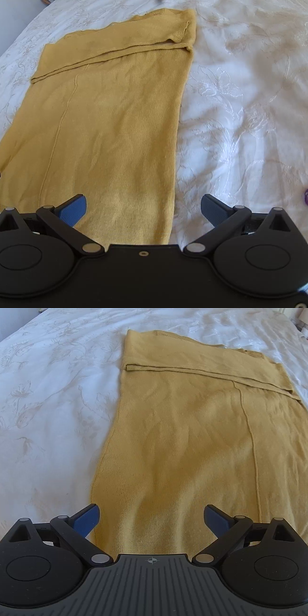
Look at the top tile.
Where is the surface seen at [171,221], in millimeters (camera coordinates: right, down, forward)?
(18, 68, 169)

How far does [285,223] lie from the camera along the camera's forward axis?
6.4cm

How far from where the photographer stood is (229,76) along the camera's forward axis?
21.4 centimetres

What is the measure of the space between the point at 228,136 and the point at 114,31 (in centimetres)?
32.6

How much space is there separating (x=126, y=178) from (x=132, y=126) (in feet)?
0.21

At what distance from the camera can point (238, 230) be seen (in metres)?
0.07

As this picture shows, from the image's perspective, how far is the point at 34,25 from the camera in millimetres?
586

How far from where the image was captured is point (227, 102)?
0.20 metres

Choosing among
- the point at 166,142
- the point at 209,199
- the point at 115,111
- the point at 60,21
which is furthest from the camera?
the point at 60,21

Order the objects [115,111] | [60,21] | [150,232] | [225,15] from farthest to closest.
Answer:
[60,21] → [225,15] → [115,111] → [150,232]

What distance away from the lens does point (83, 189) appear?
0.20 m

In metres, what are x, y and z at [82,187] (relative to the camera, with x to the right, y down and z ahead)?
(-0.090, 0.042, 0.205)

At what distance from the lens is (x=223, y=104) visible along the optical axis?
0.641ft

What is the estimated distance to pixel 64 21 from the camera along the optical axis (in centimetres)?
46.7

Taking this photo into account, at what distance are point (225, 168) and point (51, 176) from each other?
231 mm

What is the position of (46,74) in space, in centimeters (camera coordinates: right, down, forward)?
(-25.7, -19.3, 33.7)

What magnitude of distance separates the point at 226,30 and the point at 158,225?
329 millimetres

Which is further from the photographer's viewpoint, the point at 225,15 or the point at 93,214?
the point at 225,15

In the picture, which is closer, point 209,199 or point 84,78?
point 209,199

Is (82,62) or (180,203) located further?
(82,62)

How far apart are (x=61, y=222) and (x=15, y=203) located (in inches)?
10.35

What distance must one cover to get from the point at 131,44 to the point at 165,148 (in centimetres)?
21.7

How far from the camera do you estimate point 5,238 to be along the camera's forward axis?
0.148 feet
